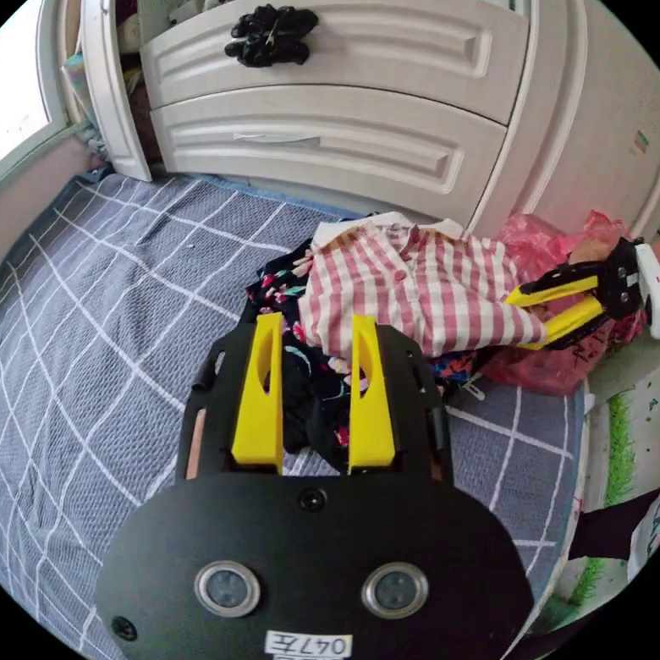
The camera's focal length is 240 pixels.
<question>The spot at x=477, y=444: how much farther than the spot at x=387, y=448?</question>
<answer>25.2 cm</answer>
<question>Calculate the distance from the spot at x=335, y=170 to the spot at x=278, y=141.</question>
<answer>13.9 cm</answer>
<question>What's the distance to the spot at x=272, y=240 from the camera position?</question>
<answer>48.9 cm</answer>
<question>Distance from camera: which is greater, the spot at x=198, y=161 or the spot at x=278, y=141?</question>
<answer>The spot at x=198, y=161</answer>
